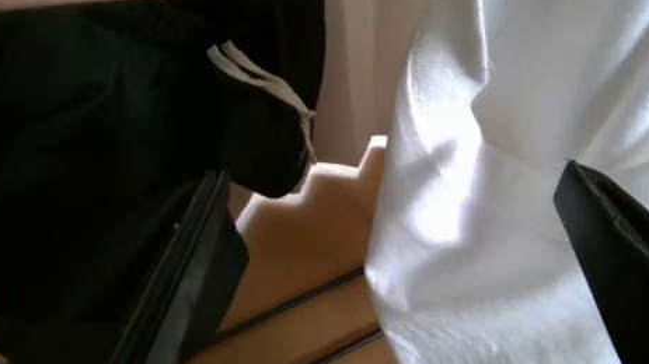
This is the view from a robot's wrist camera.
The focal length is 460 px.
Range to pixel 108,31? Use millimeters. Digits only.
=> 266
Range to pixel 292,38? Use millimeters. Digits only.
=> 424
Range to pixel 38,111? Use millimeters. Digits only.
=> 232
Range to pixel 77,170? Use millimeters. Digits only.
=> 250
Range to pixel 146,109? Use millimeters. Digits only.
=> 293
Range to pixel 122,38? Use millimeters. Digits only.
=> 276
